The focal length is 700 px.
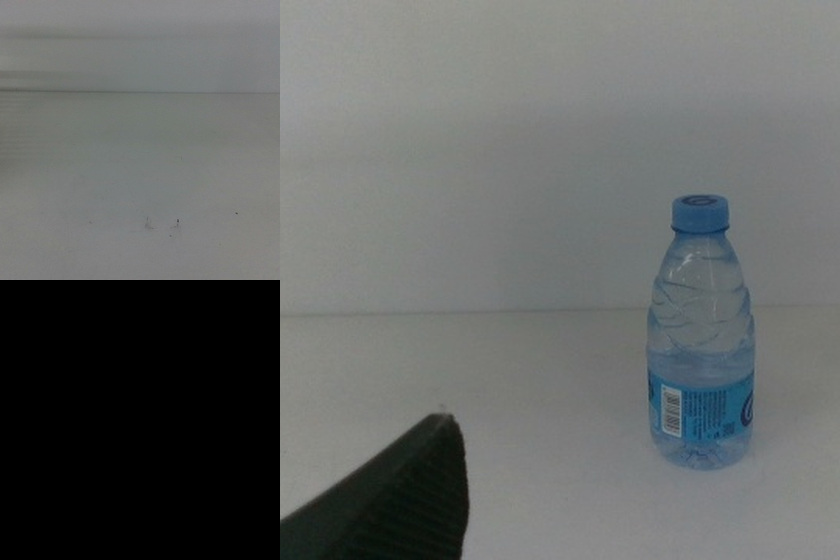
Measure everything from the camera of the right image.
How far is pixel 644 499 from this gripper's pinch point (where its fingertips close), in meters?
0.295

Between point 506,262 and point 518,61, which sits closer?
point 518,61

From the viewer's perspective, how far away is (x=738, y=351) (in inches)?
15.45

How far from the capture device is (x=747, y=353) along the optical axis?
0.399 metres

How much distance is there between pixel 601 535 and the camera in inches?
14.64

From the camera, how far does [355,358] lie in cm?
59.4

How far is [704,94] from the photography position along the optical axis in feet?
1.825

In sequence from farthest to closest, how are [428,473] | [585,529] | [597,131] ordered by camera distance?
1. [597,131]
2. [585,529]
3. [428,473]

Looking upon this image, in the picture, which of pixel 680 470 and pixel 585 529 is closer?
pixel 585 529

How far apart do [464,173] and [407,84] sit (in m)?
0.082

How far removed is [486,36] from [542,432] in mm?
309

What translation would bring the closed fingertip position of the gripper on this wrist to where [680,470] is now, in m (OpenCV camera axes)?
(0.053, 0.082, 0.300)

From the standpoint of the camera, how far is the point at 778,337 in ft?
1.875

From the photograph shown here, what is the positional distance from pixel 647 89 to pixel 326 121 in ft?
0.875

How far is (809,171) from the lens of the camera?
0.570 metres

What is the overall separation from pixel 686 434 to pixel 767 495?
56 mm

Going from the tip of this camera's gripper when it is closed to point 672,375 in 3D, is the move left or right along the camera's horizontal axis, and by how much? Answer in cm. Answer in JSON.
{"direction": "right", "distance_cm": 4.5}

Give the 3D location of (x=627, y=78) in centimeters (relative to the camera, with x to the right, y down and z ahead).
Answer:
(5.4, -16.1, 55.9)

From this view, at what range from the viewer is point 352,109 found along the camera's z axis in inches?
23.58

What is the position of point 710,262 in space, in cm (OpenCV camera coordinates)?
(8.3, -1.0, 38.3)

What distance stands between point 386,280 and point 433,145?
0.447 ft

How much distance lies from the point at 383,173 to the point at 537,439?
28.3 centimetres

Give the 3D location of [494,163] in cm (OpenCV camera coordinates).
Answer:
(-5.5, -9.8, 60.1)

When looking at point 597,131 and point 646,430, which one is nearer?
point 646,430

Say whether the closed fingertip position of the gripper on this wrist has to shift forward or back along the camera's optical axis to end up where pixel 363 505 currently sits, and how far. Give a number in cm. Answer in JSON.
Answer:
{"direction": "back", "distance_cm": 2.8}

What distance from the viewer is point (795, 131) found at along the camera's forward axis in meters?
0.558

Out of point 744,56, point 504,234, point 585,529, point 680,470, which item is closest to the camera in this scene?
point 585,529
